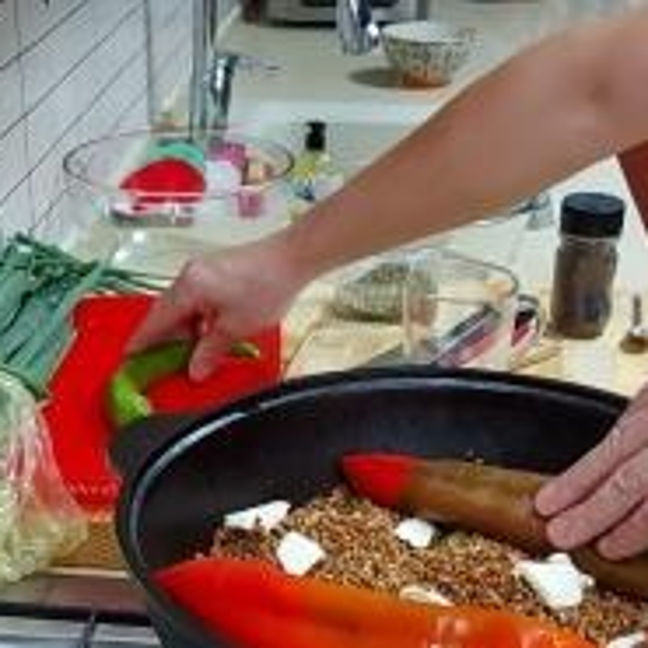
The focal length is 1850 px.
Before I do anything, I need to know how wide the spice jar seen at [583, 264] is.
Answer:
0.05 metres
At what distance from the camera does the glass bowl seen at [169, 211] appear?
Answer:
1.68 metres
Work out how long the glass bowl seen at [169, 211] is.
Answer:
0.21 metres
